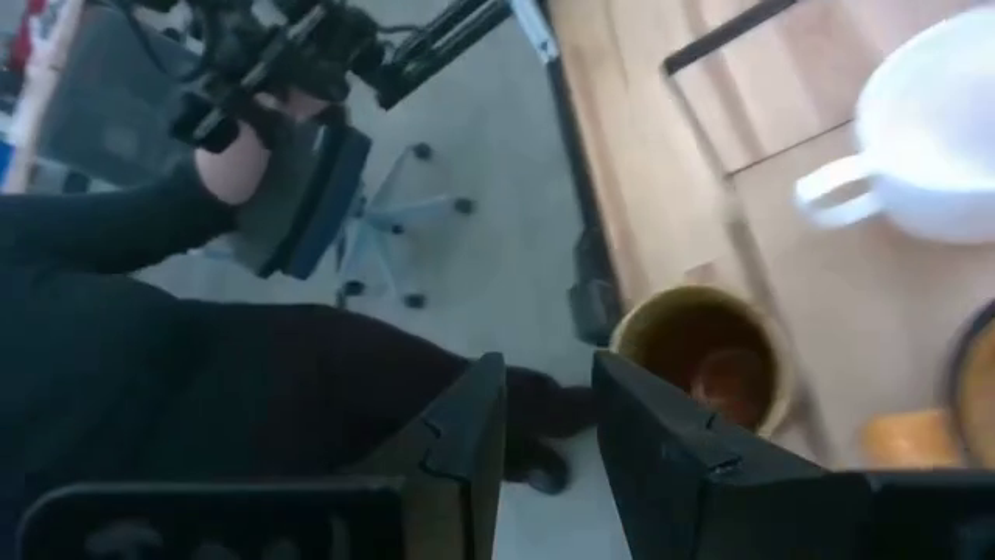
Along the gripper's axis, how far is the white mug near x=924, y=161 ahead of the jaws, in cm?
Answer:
13.6
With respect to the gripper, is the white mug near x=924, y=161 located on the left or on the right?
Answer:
right
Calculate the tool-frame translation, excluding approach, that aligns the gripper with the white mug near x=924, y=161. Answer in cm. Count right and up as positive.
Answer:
[18.2, 2.7]
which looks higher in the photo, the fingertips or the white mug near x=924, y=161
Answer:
the white mug near x=924, y=161
